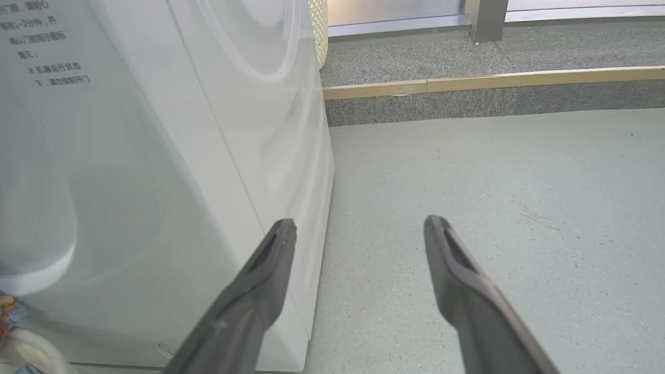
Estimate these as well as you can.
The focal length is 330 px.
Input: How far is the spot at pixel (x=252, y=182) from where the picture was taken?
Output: approx. 30.1 centimetres
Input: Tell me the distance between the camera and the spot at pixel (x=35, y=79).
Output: approx. 16.9 centimetres
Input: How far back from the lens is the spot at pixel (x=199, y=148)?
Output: approx. 22.0 centimetres
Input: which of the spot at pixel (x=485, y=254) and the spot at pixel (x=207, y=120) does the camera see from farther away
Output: the spot at pixel (x=485, y=254)
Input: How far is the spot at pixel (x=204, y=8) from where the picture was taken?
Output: approx. 22.4 centimetres
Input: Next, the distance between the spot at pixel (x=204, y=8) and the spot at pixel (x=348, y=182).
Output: approx. 56.9 centimetres
